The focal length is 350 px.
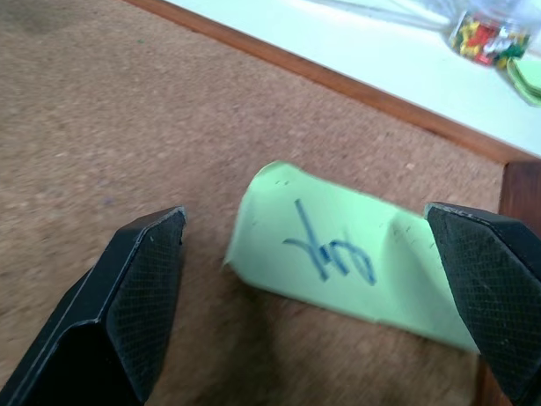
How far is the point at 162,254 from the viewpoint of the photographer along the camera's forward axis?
8.4 cm

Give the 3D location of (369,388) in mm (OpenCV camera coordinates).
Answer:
(25, 47, 87)

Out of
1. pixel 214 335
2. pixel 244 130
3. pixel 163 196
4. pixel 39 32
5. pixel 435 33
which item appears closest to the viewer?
pixel 214 335

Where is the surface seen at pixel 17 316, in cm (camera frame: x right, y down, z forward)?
(-6.1, 2.7, 8.1)

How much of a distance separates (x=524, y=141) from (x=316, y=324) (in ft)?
0.604

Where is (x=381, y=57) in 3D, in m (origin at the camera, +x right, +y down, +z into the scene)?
(0.079, -0.104, 0.246)

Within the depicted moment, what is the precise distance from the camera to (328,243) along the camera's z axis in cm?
11.2

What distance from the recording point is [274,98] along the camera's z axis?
169mm

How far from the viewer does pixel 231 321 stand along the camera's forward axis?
3.60 inches

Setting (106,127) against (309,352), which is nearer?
(309,352)

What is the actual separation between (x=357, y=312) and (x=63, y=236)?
87 millimetres

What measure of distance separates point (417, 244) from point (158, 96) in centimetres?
12.2

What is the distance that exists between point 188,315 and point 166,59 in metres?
0.139

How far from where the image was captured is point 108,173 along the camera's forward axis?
0.117m

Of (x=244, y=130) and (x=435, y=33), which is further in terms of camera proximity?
(x=435, y=33)

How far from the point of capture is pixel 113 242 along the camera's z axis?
2.91 inches

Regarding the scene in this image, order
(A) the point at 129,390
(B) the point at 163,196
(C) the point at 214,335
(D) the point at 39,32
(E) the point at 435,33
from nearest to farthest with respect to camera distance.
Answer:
(A) the point at 129,390 → (C) the point at 214,335 → (B) the point at 163,196 → (D) the point at 39,32 → (E) the point at 435,33

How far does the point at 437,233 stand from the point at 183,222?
0.073 metres

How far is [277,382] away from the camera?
0.084m

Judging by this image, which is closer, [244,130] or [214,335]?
[214,335]

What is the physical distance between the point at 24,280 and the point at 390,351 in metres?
0.099

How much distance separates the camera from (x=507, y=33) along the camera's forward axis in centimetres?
27.1

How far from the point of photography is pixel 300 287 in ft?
0.330
